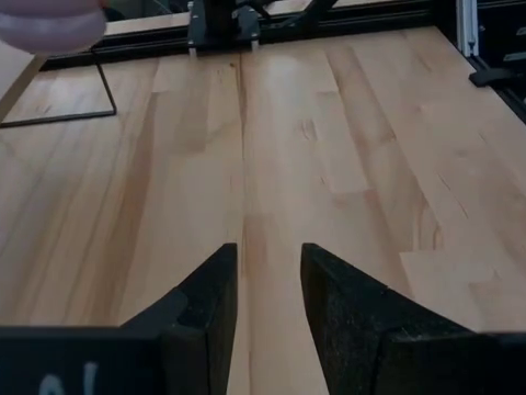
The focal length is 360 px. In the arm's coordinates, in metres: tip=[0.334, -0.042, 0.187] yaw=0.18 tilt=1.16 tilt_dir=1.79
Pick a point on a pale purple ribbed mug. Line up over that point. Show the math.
Pale purple ribbed mug: pixel (44, 26)
Where the gripper would land: below the image
Gap right in the image ~ -0.157 m
Gap up in the image ~ 0.215 m
Image right, in the arm's axes = (cos(yaw), sin(yaw)) = (cos(0.18), sin(0.18)) = (0.984, 0.179)
Image up, in the arm's axes = (-sin(yaw), cos(yaw)) = (-0.179, 0.984)
Move = gap right * image right + gap up * image up = -0.157 * (0.984, 0.179) + 0.215 * (-0.179, 0.984) = (-0.193, 0.183) m
Target = tip + move = (0.334, -0.042) + (-0.193, 0.183) = (0.141, 0.141) m
Length of the move = sqrt((-0.193)**2 + 0.183**2) = 0.266 m
Already lined up (within 0.02 m)? 0.266 >= 0.02, so no
